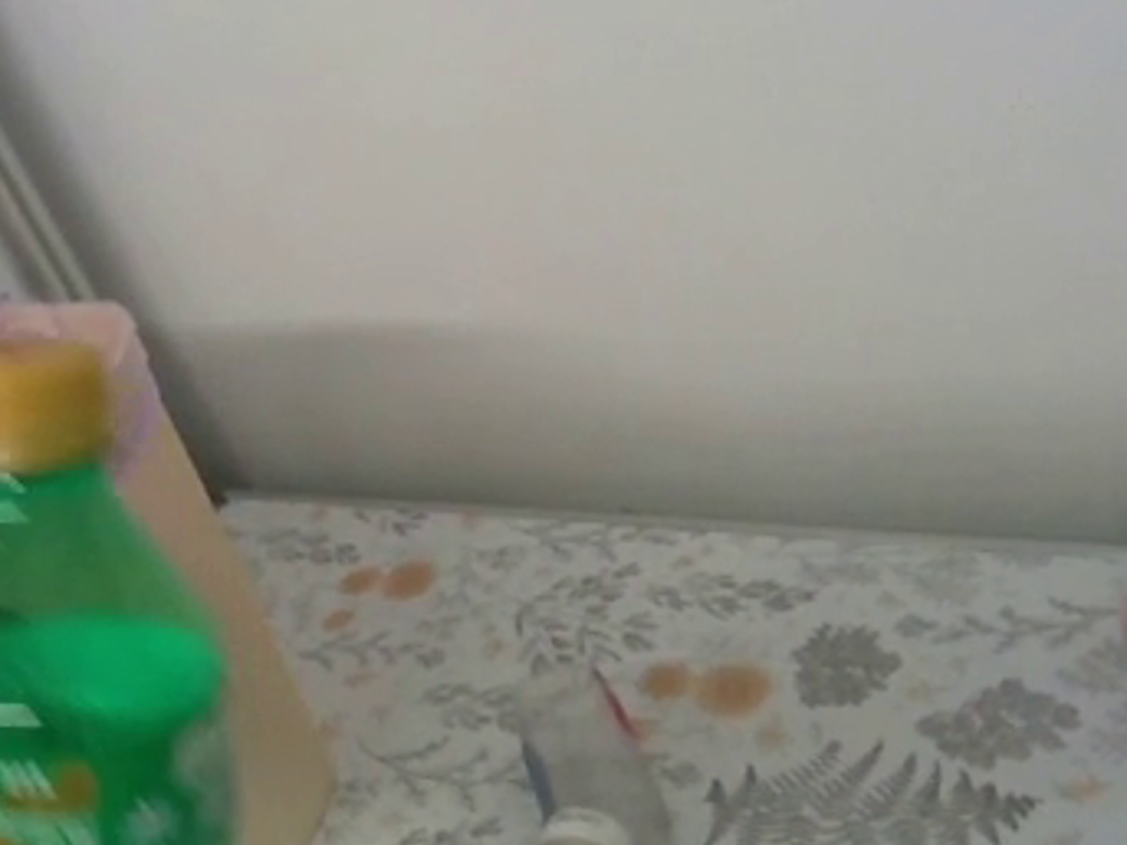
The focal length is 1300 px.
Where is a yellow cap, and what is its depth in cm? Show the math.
Location: (18, 406)
Edge pixels: (19, 340), (19, 471)
Span in pixels = 471 − 340 = 131 px
Real span ≈ 2.2 cm
Distance = focal length × real span ÷ span in pixels = 1300 × 2.2 ÷ 131 = 21.8 cm
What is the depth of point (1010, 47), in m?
0.603
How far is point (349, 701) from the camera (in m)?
0.812
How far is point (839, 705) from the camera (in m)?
0.680
